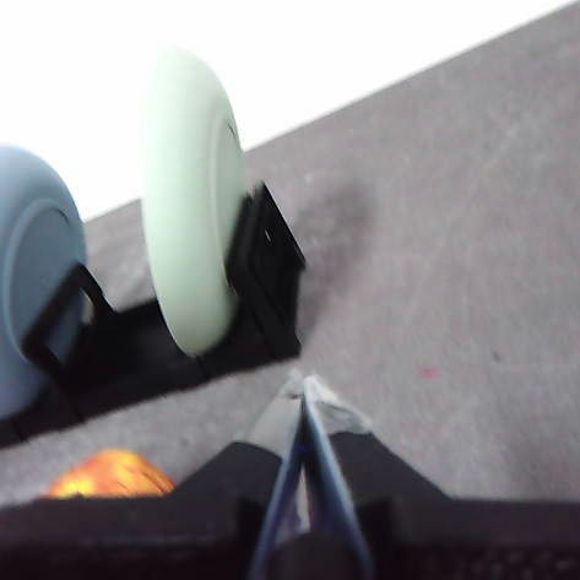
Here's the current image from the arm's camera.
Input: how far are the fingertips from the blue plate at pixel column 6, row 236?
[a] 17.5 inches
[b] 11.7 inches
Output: b
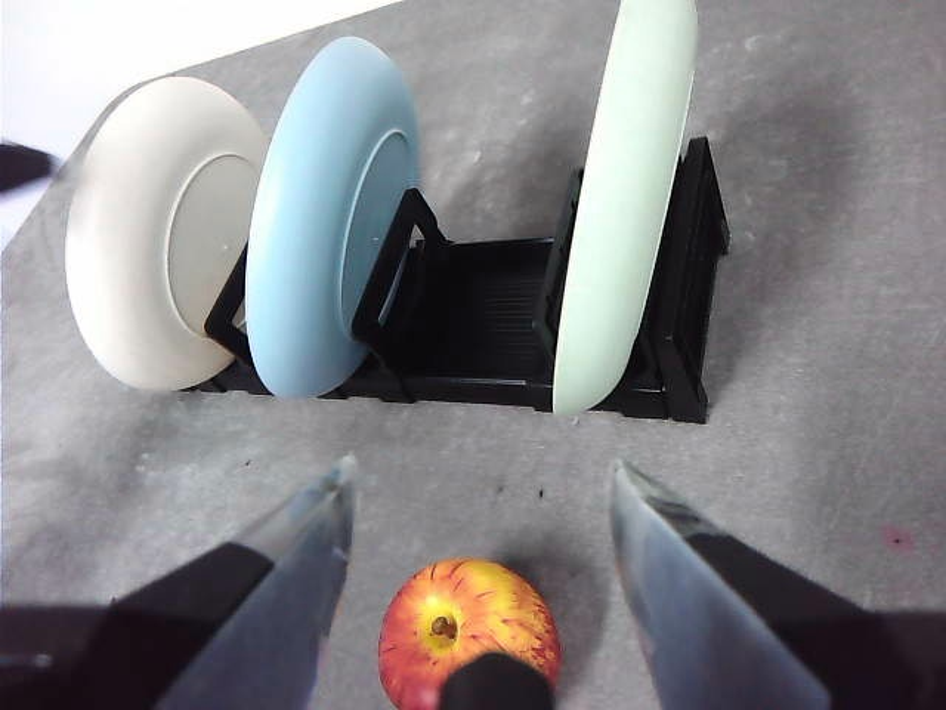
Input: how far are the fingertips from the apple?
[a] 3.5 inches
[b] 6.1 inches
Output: b
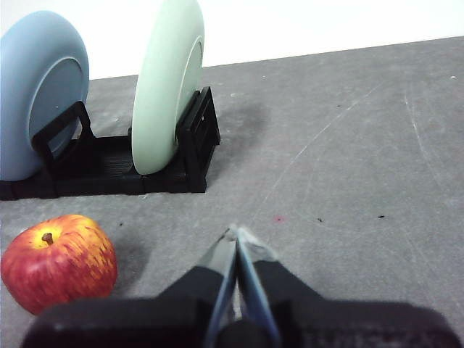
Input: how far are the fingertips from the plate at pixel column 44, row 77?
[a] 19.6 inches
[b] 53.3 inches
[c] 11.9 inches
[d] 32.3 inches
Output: c
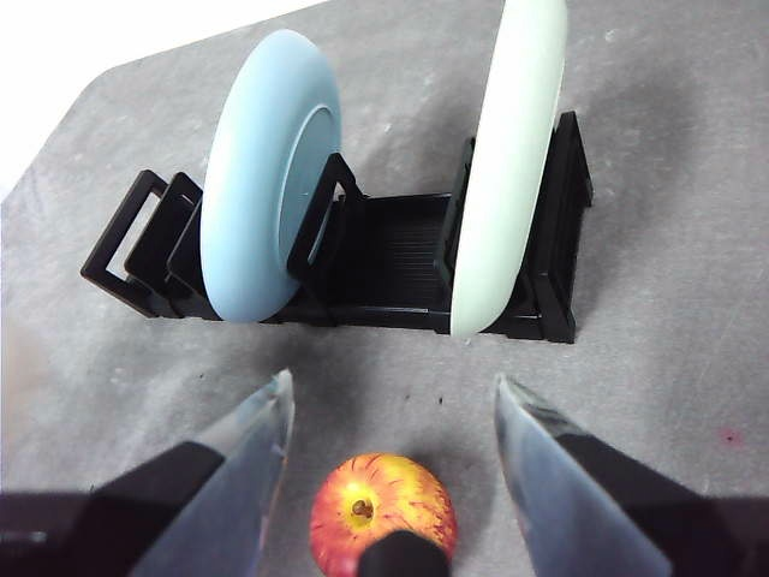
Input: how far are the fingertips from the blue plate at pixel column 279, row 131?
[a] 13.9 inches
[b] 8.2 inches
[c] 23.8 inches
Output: b
